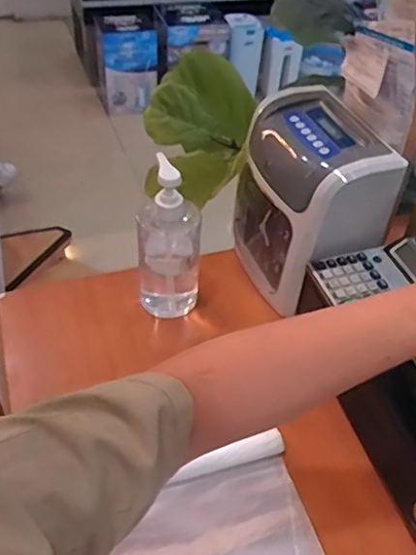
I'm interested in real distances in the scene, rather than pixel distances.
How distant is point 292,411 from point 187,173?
19.41 inches

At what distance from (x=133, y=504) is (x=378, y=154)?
17.08 inches

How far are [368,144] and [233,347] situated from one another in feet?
1.10

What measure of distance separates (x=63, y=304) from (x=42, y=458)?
1.486ft

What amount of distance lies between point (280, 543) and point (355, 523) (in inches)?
3.08

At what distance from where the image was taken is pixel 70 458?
10.82 inches

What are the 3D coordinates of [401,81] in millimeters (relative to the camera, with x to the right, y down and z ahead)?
(194, -196, 552)

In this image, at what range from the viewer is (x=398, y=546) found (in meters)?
0.50

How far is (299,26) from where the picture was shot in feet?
2.73

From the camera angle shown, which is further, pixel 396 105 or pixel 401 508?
pixel 396 105

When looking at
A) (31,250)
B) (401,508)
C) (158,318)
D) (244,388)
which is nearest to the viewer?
(244,388)

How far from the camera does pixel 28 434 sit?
0.27m

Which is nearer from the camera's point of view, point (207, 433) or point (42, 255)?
point (207, 433)

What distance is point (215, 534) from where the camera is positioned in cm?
50.0

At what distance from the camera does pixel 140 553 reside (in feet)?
1.59

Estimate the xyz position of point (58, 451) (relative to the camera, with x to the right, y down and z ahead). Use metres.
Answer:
(-0.073, 0.085, 0.275)

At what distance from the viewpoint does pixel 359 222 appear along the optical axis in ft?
2.01

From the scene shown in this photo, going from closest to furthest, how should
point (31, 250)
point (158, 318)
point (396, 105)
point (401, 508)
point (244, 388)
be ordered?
point (244, 388) < point (401, 508) < point (396, 105) < point (158, 318) < point (31, 250)

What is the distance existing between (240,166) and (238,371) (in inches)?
16.70

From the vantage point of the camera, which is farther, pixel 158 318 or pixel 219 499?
pixel 158 318

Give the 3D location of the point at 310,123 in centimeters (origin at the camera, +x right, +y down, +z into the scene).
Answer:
(11.8, -17.7, 63.8)

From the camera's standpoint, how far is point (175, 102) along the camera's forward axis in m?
0.78

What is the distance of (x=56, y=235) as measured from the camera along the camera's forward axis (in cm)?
221.6
